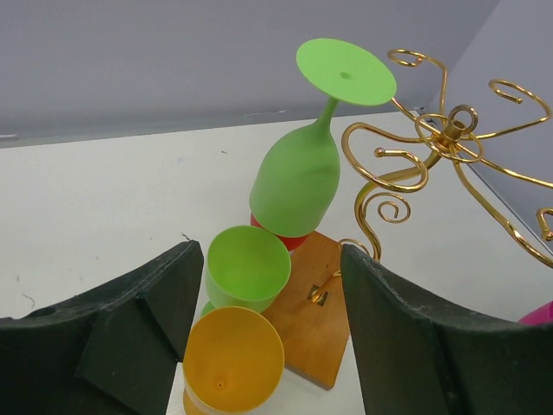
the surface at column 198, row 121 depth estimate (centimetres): 71
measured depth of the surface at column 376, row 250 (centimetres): 37
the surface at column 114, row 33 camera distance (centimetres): 51
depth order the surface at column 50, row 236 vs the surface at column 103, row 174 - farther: surface at column 103, row 174
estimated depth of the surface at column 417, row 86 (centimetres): 90
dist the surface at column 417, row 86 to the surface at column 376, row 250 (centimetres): 70
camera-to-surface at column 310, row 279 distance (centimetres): 50
